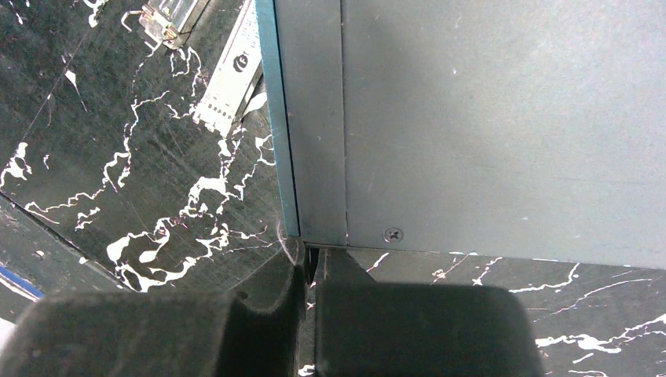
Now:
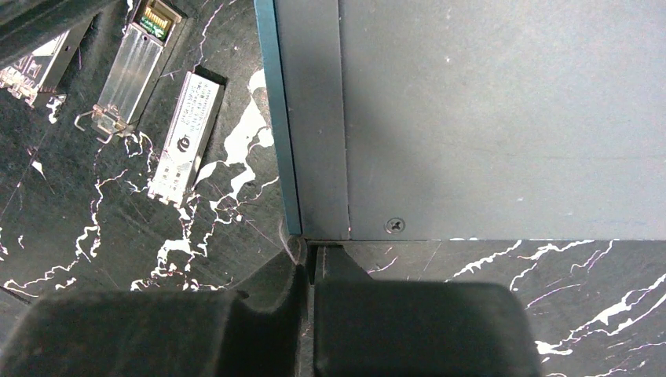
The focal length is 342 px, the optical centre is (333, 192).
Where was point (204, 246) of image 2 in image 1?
[241, 188]
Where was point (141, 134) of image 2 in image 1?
[190, 50]
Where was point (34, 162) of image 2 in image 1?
[67, 72]
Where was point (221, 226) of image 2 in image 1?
[264, 168]
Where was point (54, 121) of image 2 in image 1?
[94, 24]
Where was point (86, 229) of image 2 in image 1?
[116, 155]
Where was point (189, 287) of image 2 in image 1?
[218, 231]
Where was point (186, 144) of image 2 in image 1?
[243, 63]
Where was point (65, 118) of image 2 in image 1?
[107, 21]
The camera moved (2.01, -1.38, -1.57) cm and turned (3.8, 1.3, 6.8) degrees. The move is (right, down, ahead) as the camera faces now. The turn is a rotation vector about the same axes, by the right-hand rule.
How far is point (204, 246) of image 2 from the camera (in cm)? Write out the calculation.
In image 1: (241, 188)
Lens distortion: small
Without the rotation = (241, 188) rotated by (-3.8, -1.3, -6.8) degrees = (234, 222)
Shift in x = 234 - 204 = 30 px
Pixels from centre = 234 - 333 = -99 px
Depth = (focal length * move right - pixels from centre * move ahead) / shift = (342 * 2.01 - (-99) * (-1.57)) / 30 = (687.42 - 155.43) / 30 = 531.99 / 30 = 17.7 cm
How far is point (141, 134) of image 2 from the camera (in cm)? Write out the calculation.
In image 1: (190, 50)
Lens distortion: small
Without the rotation = (190, 50) rotated by (-3.8, -1.3, -6.8) degrees = (170, 93)
Shift in y = 93 - 134 = -41 px
Pixels from centre = 93 - 192 = -99 px
Depth = (focal length * move down - pixels from centre * move ahead) / shift = (342 * (-1.38) - (-99) * (-1.57)) / (-41) = (-471.96 - 155.43) / (-41) = -627.39 / (-41) = 15.3 cm
